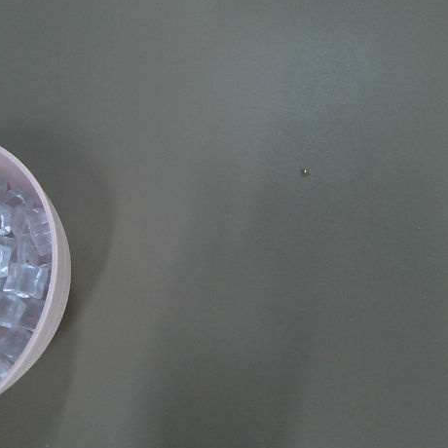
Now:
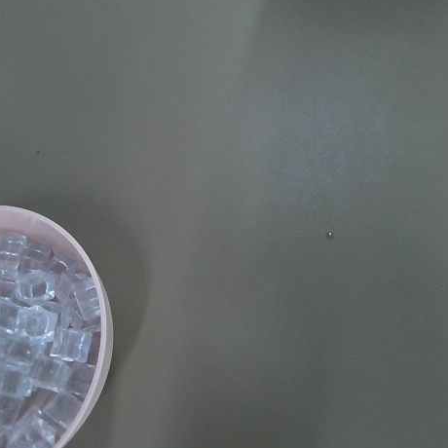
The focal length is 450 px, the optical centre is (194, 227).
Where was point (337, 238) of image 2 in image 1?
[312, 175]
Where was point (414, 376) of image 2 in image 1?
[384, 316]
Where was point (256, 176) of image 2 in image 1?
[230, 110]
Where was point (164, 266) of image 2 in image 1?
[130, 204]
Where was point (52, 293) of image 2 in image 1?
[8, 228]
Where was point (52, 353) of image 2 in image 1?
[5, 288]
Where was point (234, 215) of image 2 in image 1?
[205, 151]
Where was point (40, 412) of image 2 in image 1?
out of view
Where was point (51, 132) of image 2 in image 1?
[12, 62]
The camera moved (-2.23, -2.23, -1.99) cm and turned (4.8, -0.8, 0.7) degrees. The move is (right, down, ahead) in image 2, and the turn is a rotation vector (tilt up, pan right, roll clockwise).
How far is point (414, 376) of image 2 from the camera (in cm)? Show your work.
Same point in image 1: (384, 316)
Lens distortion: small
With the camera's turn undone = (384, 316) rotated by (-4.8, 0.8, -0.7) degrees = (397, 354)
Shift in y = 354 - 376 = -22 px
Pixels from centre = 354 - 227 = 127 px
Depth = (focal length · move down - pixels from centre · move ahead) / shift = (450 · (-2.23) - 127 · (-1.99)) / (-22) = (-1003.5 - (-252.73)) / (-22) = -750.77 / (-22) = 34.1 cm
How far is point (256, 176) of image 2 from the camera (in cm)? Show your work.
Same point in image 1: (230, 110)
Lens distortion: small
With the camera's turn undone = (230, 110) rotated by (-4.8, 0.8, -0.7) degrees = (234, 149)
Shift in y = 149 - 176 = -27 px
Pixels from centre = 149 - 227 = -78 px
Depth = (focal length · move down - pixels from centre · move ahead) / shift = (450 · (-2.23) - (-78) · (-1.99)) / (-27) = (-1003.5 - 155.22) / (-27) = -1158.72 / (-27) = 42.9 cm
